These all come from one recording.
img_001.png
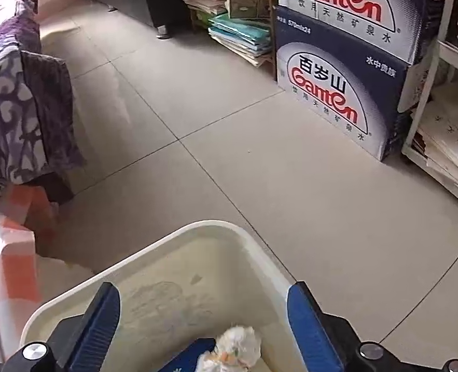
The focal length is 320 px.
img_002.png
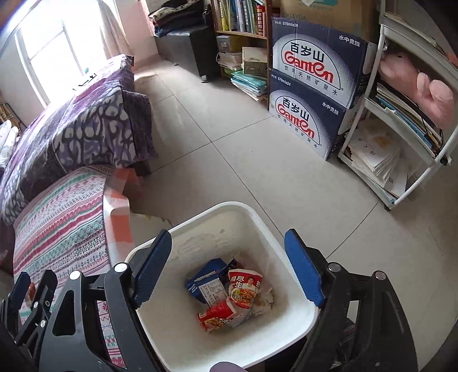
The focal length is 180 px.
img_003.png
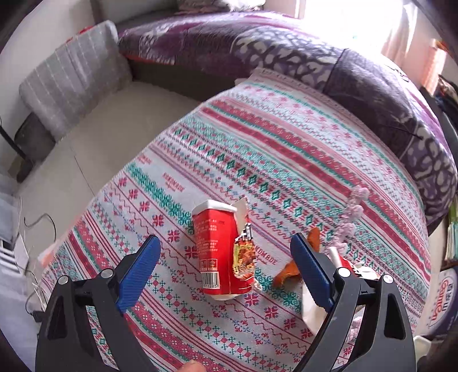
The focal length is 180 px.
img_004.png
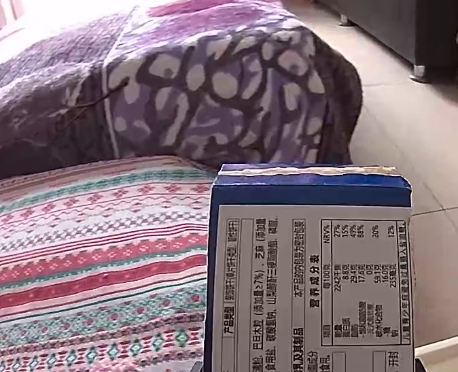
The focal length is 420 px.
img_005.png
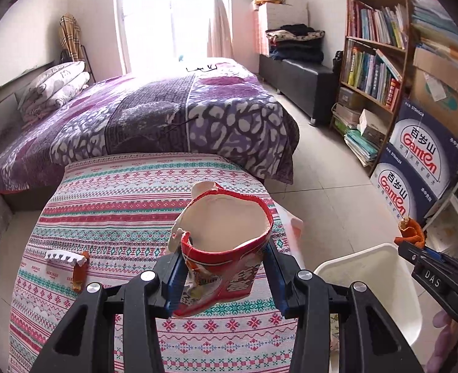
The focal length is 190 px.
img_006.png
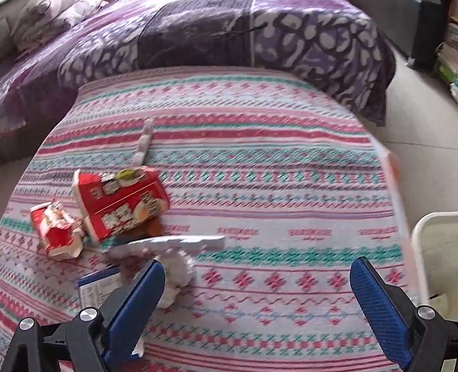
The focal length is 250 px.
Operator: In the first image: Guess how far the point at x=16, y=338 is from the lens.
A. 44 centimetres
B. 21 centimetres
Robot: B. 21 centimetres
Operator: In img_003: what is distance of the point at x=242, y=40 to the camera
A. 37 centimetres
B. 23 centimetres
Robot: A. 37 centimetres
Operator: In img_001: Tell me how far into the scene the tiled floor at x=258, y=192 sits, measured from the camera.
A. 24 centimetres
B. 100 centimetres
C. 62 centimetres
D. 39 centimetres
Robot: C. 62 centimetres
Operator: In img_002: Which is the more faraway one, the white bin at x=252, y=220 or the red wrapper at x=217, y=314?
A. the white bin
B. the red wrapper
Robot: B. the red wrapper
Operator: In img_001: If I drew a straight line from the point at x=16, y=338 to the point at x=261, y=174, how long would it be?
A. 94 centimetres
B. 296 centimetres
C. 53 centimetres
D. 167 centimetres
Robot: C. 53 centimetres
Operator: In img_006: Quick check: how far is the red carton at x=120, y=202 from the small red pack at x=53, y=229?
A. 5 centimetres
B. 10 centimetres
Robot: B. 10 centimetres
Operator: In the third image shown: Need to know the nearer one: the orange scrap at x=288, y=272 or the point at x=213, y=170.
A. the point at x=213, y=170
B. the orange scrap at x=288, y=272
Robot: B. the orange scrap at x=288, y=272
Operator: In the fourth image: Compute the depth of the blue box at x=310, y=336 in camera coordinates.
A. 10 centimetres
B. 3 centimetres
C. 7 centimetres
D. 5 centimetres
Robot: A. 10 centimetres
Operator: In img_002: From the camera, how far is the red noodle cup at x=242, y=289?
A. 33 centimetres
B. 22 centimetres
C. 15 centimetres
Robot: A. 33 centimetres
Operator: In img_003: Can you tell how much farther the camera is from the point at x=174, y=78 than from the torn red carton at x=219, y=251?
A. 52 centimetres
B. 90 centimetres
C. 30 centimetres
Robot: A. 52 centimetres
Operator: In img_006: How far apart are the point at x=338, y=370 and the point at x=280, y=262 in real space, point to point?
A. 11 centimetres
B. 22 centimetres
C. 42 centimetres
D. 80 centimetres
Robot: A. 11 centimetres
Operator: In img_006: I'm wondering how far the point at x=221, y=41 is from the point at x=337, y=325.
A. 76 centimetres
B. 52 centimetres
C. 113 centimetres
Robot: B. 52 centimetres
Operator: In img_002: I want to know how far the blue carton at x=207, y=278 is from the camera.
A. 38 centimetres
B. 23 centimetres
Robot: A. 38 centimetres
